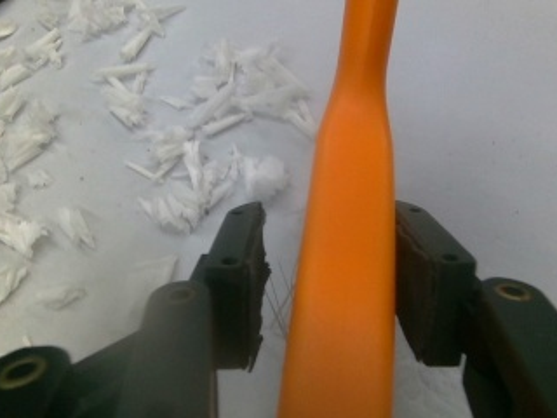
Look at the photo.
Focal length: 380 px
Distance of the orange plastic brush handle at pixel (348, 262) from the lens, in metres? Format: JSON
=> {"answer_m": 0.072}
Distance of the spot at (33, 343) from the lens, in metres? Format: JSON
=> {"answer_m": 0.153}
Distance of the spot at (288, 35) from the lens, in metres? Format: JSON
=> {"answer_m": 0.229}
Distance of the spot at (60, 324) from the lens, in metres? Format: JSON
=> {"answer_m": 0.156}
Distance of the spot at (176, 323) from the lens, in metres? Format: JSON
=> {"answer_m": 0.063}
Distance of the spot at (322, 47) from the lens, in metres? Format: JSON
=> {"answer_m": 0.221}
